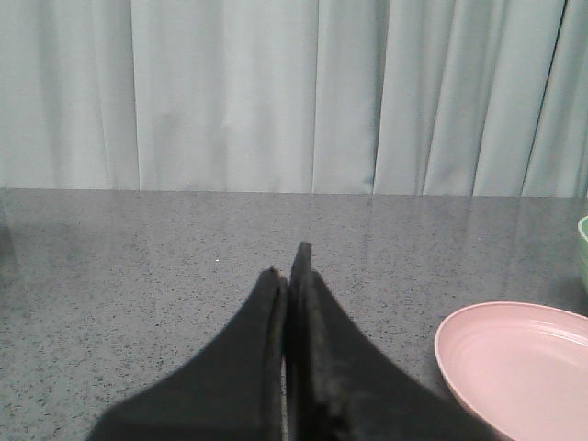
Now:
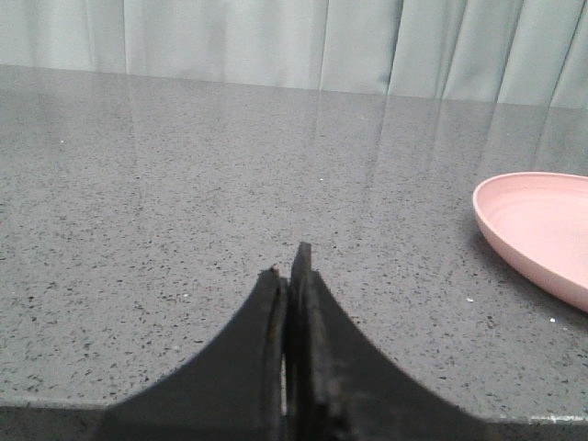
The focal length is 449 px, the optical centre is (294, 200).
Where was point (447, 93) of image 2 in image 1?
[427, 190]
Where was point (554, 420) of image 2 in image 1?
out of view
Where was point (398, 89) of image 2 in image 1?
[382, 188]
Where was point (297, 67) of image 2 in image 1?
[291, 174]
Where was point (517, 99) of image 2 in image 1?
[491, 191]
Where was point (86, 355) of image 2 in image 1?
out of view
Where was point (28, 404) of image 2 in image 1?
out of view
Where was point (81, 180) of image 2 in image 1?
[110, 330]
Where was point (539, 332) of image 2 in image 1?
out of view
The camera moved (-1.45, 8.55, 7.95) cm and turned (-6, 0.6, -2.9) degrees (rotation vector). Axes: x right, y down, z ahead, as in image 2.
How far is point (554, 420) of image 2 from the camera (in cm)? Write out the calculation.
Match in image 1: out of view, so can't triangulate
Estimated depth ≈ 18.8 cm
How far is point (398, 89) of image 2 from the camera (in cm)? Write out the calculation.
Match in image 1: (382, 188)
Lens distortion: small
With the camera's turn undone = (382, 188) rotated by (6, -0.6, 2.9) degrees = (379, 145)
Disparity in y = 145 - 89 = 56 px
Pixels from centre = 145 - 200 = -55 px
Depth = (focal length · move down - pixels from centre · move ahead) / disparity = (449 · 8.55 - (-55) · 7.95) / 56 = (3838.95 - (-437.25)) / 56 = 4276.2 / 56 = 76.4 cm
